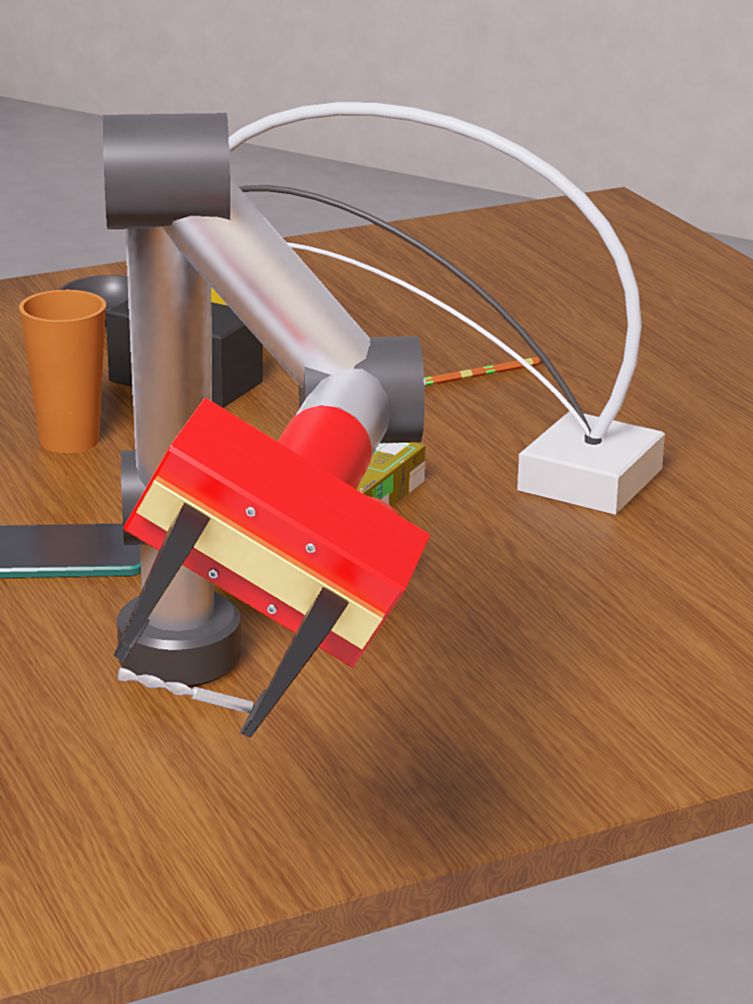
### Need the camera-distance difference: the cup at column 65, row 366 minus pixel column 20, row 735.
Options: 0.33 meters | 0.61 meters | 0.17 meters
0.33 meters

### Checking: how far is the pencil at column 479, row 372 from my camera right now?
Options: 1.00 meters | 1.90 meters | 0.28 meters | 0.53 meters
1.90 meters

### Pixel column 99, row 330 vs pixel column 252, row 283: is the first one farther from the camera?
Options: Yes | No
Yes

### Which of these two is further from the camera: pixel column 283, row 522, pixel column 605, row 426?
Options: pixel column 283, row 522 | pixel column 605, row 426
pixel column 605, row 426

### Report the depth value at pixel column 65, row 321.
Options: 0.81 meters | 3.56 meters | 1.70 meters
1.70 meters

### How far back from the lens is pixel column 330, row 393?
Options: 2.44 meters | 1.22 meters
1.22 meters

